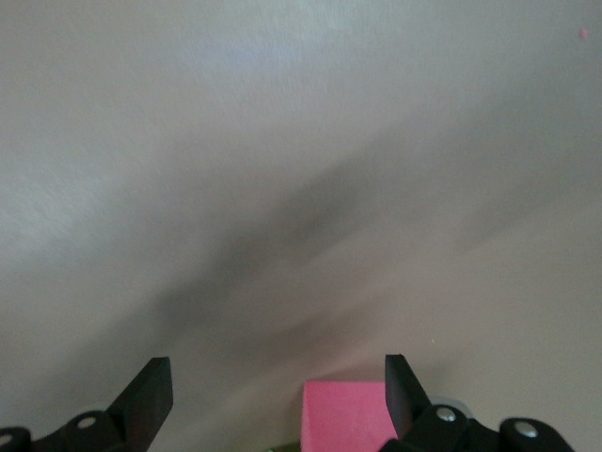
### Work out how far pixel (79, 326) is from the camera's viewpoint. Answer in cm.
22.8 centimetres

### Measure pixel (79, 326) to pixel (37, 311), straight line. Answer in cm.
2.6 centimetres

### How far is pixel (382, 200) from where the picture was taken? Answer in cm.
21.3 centimetres

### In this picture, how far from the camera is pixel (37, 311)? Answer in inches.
8.8 inches

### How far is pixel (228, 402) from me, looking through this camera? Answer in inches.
10.0 inches

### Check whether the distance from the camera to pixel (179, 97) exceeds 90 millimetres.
Yes

